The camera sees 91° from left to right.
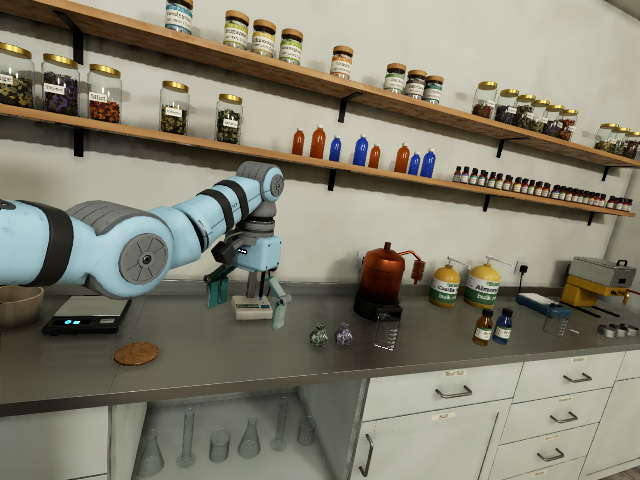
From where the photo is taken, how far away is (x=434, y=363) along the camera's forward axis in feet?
3.211

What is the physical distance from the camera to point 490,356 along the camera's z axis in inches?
42.31

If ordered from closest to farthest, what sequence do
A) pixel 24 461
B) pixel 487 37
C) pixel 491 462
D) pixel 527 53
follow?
pixel 24 461 < pixel 491 462 < pixel 487 37 < pixel 527 53

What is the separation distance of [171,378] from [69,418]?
201 mm

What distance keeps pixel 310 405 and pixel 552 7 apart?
6.887ft

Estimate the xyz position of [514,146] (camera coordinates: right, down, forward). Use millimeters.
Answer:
(978, -470, 1580)

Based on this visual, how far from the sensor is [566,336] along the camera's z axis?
53.15 inches

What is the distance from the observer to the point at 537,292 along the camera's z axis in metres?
1.888

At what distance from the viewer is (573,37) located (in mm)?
1543

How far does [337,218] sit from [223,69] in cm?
69.0

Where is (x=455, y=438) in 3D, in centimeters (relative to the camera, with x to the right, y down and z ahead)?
(48.8, 71.5, 113.2)

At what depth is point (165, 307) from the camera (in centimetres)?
107.3

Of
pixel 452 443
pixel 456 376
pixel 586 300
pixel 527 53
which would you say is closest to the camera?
pixel 456 376

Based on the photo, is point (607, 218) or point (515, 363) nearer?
point (515, 363)

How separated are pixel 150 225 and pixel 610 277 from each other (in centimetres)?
213.5

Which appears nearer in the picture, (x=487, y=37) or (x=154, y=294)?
(x=154, y=294)

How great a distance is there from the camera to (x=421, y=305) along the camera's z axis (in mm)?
1457

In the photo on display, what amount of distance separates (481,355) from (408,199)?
70.3cm

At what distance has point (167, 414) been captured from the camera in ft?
4.036

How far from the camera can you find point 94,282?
269 mm

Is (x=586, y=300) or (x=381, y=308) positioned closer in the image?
(x=381, y=308)

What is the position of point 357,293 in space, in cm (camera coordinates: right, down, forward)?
(15.3, 21.9, 128.4)

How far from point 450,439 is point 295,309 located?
2.368 feet
